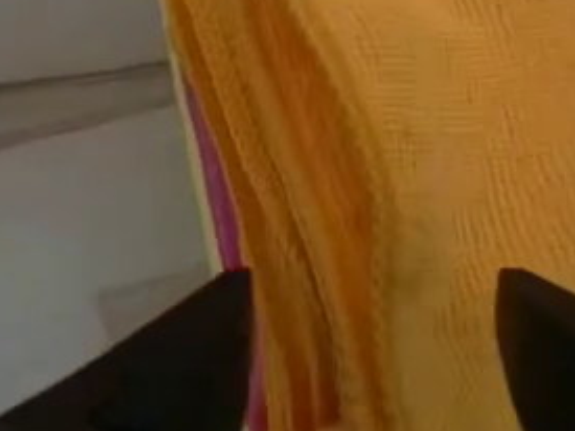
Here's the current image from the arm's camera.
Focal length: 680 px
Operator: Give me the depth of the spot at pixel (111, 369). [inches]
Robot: It's about 2.8 in away.
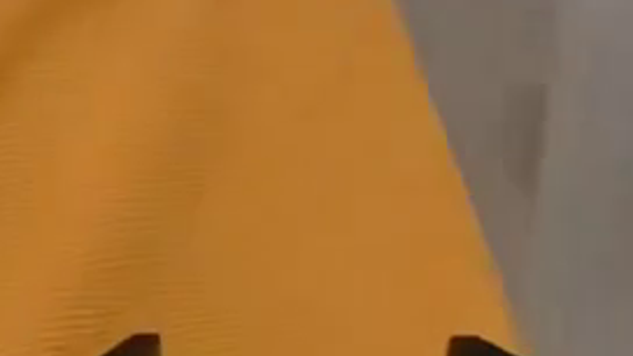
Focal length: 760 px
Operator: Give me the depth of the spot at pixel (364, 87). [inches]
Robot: It's about 8.6 in away.
